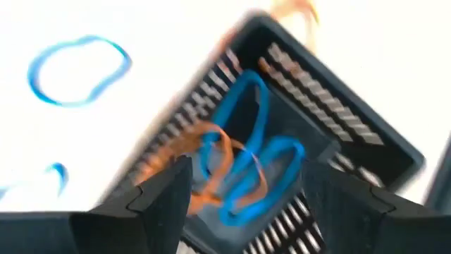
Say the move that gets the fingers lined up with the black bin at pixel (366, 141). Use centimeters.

Right by 6.8 centimeters, up by 0.6 centimeters.

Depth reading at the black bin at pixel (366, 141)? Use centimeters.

12.7 centimeters.

